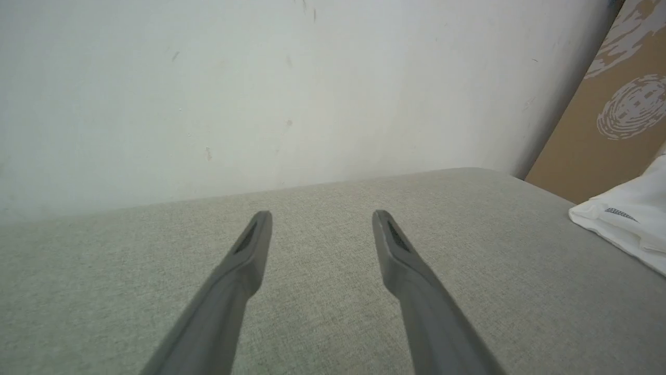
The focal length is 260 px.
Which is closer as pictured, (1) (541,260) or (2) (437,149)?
(1) (541,260)

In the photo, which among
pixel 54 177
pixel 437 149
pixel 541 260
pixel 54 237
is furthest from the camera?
pixel 437 149

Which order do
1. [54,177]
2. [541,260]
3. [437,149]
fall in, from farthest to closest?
1. [437,149]
2. [54,177]
3. [541,260]

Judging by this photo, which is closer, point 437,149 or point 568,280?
point 568,280

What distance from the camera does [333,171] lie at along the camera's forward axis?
22.05 inches

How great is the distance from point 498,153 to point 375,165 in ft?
1.743

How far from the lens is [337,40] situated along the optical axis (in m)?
0.426

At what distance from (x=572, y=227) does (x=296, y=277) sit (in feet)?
1.263

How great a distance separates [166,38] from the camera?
1.048ft

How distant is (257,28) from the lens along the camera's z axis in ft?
1.189

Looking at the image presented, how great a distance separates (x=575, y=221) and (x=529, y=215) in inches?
3.00

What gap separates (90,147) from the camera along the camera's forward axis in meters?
0.334

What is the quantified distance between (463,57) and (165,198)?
0.686m

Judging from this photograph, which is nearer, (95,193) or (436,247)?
(436,247)

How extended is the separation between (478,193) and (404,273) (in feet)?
1.189

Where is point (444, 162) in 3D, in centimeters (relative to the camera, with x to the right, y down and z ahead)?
(33.1, -10.8, 73.9)

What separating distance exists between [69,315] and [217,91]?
335mm

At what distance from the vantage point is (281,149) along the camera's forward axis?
47.5 cm

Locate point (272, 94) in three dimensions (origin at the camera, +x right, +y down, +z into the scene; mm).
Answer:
(-98, -174, 419)

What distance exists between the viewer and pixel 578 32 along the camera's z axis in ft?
2.381

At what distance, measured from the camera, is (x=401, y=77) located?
1.721 ft

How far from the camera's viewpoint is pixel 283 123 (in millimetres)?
453

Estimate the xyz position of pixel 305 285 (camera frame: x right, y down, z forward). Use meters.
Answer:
(-0.018, 0.059, 0.175)
